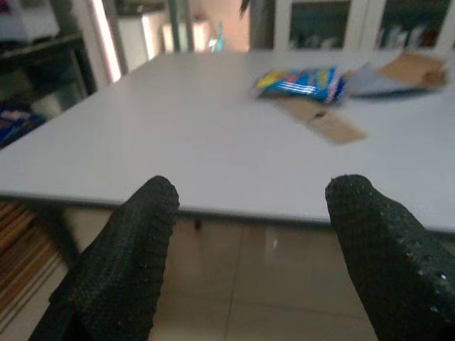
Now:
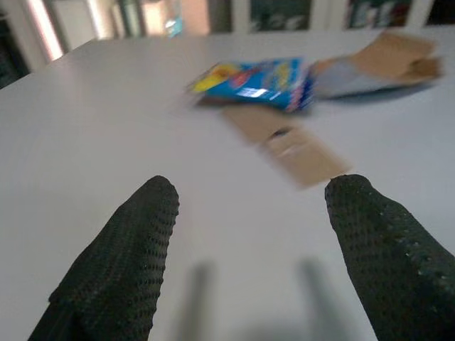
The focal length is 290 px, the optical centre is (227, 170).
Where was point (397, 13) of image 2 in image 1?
[425, 38]
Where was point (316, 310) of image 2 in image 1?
hidden
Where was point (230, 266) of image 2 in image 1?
[291, 178]
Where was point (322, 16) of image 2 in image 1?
[354, 38]
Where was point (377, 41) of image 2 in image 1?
[398, 58]
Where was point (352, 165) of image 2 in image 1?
[371, 135]
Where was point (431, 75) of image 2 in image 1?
[439, 83]
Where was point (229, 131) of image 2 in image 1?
[283, 114]
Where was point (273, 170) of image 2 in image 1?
[315, 135]
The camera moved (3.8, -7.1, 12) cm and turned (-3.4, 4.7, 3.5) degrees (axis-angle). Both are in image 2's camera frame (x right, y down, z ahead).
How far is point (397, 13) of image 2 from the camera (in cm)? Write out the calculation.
In image 1: (425, 38)
Lens distortion: small
With the camera's turn undone = (425, 38) rotated by (3.4, -4.7, -3.5) degrees = (389, 13)
Disparity in x = 389 - 397 = -8 px, too small to triangulate
Depth by eye: about 101.2 cm
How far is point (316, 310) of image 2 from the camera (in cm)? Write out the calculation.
In image 1: hidden, so can't triangulate
Depth by eye: about 14.9 cm
